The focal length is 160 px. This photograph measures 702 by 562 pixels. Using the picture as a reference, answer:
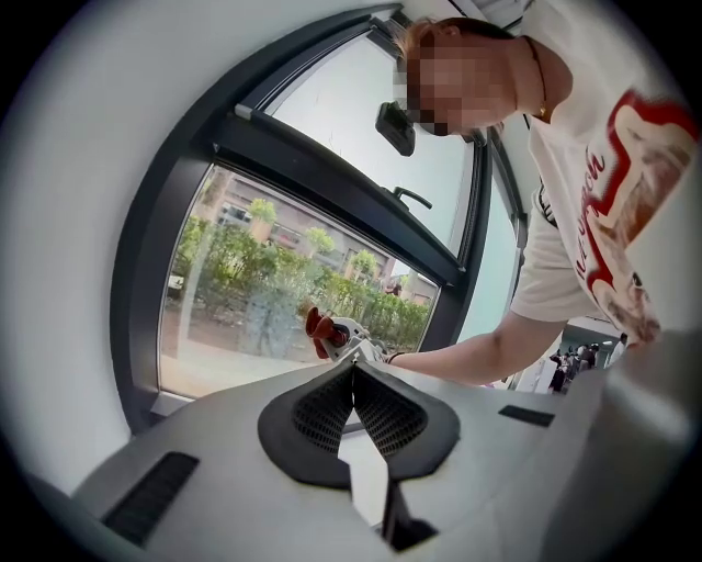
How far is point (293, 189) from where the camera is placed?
0.322 meters

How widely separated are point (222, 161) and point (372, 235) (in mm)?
395

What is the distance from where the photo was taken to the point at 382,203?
0.377 m

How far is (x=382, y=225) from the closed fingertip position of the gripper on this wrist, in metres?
0.340

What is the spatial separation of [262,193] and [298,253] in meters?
0.166

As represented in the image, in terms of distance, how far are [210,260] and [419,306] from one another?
0.718m

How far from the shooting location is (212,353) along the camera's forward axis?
328mm

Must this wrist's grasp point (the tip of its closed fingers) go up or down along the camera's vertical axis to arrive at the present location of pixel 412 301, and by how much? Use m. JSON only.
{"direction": "down", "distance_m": 0.043}

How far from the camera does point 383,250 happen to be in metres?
0.512

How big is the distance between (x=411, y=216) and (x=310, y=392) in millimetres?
449

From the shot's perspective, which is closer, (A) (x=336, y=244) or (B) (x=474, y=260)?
(A) (x=336, y=244)

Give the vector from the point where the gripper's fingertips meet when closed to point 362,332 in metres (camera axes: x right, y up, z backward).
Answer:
(0.019, -0.066, -0.238)

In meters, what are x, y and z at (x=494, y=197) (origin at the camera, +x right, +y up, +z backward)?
(1.058, 0.588, -0.918)

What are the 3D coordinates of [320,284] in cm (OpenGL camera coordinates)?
(-7.9, -2.1, -44.6)

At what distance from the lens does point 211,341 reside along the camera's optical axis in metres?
0.327

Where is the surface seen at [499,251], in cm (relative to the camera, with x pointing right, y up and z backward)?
(120.5, 20.3, -106.1)

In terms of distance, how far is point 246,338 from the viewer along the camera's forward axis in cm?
37.2

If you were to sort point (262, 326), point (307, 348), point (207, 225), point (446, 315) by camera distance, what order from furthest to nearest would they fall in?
1. point (446, 315)
2. point (307, 348)
3. point (262, 326)
4. point (207, 225)

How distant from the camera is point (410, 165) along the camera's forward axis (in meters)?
0.480

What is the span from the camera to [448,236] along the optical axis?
631 mm

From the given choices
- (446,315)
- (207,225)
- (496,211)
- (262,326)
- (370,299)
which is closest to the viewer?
(207,225)

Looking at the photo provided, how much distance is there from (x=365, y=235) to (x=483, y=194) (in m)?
0.685

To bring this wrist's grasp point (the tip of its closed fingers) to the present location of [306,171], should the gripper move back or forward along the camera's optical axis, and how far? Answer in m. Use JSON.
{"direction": "forward", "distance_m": 0.173}

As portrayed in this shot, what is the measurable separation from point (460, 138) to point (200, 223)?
3.825ft

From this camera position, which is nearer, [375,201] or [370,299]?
[375,201]

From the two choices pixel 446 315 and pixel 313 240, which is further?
pixel 446 315

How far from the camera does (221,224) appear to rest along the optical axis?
0.303m
